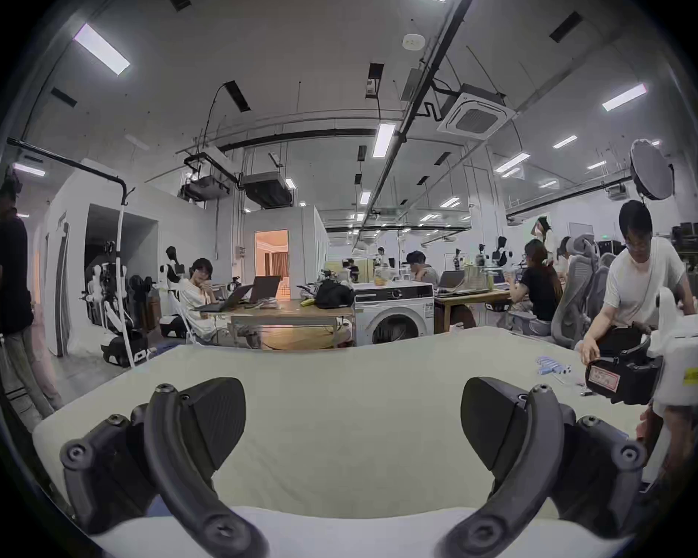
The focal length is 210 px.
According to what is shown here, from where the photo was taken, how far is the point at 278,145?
5.817 meters

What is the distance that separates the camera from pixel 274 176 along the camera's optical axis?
468.8cm

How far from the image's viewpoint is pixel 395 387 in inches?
25.13

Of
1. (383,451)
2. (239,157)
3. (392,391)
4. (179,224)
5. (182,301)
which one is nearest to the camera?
(383,451)

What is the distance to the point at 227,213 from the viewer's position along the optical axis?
542.7 centimetres

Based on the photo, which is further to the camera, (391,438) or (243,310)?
(243,310)

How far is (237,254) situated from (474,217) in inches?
303.10

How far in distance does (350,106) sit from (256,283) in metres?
5.290

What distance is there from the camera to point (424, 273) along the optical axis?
2379 millimetres

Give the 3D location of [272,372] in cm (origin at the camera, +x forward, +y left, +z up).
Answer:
(77.3, 31.3, -38.4)

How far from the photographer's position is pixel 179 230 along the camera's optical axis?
13.312ft

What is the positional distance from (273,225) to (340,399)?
21.013 ft

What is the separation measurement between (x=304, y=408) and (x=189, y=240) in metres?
5.760

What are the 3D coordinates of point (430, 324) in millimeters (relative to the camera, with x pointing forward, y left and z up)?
(1464, -603, -339)

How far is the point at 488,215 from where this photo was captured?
5.654 metres

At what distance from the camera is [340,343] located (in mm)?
1493

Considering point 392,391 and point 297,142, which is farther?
point 297,142

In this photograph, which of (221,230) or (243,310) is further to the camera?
(221,230)

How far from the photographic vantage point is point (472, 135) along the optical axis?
2702 millimetres

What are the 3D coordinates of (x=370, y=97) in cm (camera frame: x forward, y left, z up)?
(391.5, -52.2, 447.0)

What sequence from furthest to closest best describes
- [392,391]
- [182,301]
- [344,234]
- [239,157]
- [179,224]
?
[344,234]
[239,157]
[179,224]
[182,301]
[392,391]

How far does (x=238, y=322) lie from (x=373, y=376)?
108.5cm

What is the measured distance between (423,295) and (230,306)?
4.373ft
